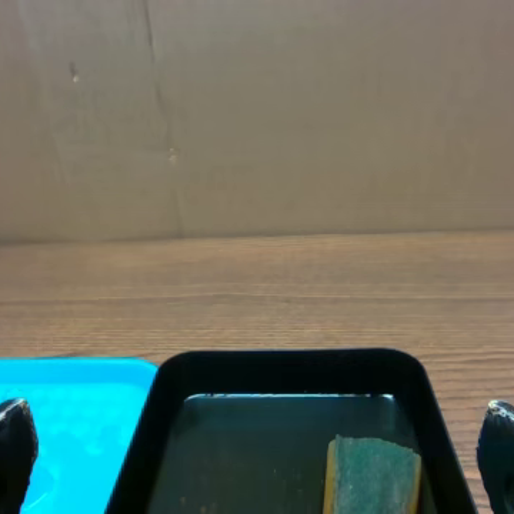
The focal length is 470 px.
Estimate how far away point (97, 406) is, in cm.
35.7
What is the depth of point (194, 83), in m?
0.554
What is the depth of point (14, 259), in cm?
62.8
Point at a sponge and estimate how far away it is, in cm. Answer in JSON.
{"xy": [374, 479], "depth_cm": 25.2}
